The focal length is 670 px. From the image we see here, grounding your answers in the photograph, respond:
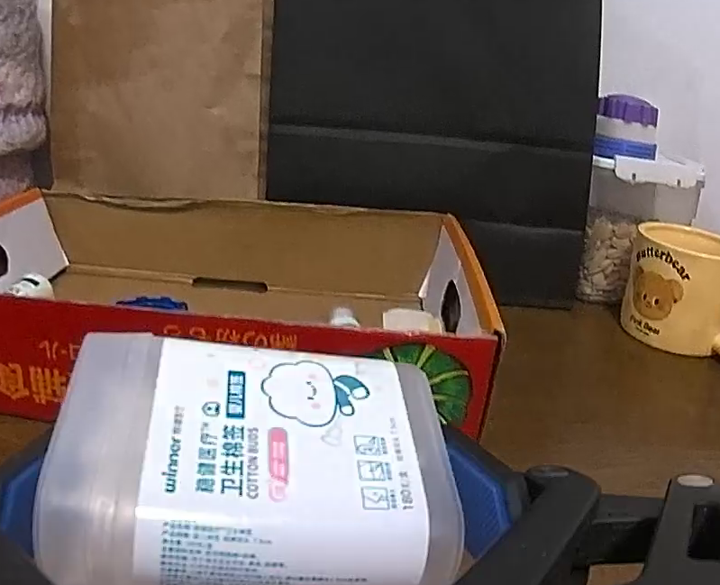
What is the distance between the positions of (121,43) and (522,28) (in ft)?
1.114

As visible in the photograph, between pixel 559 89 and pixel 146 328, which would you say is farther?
pixel 559 89

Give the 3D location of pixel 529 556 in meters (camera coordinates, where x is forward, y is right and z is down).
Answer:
(0.074, 0.021, 0.031)

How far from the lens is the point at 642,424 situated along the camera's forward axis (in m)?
0.367

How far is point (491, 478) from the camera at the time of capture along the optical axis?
0.397 ft

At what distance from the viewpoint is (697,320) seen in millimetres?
451

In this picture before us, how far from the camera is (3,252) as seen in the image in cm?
43.3

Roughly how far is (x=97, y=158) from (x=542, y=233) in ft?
1.279

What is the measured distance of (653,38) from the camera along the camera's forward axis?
0.578 m

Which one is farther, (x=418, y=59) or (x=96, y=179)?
(x=96, y=179)

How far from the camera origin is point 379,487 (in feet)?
0.388

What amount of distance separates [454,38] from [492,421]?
0.938ft

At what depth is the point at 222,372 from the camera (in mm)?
135

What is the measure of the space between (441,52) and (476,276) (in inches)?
8.28

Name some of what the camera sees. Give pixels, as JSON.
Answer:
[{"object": "clear cotton bud box", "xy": [254, 466]}]

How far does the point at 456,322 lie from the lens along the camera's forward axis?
1.259ft

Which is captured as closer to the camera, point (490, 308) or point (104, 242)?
point (490, 308)

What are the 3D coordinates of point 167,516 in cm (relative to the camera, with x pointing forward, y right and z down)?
(10.2, -3.0, 3.7)
